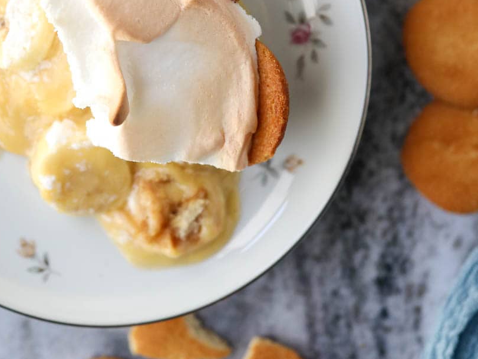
direct distance the yellow custard pudding at (114,75)–the cookie crumb at (177,340) (cm) ... 11.5
direct distance the meringue topping at (150,35)–the white plate at (3,191) (cm) ... 8.9
direct distance the spot at (450,33)–the spot at (421,210) (cm) ... 5.9
direct distance the spot at (269,310)–the spot at (132,264) (cm) ... 5.2
depth of the white plate at (3,191) (cm) ... 42.3
the cookie crumb at (177,340)/the meringue topping at (150,35) farther from lens ... cookie crumb
the yellow custard pudding at (114,75)/the spot at (421,210) farther from lens ... spot at (421,210)
the spot at (132,264) camera range (cm) ... 41.9
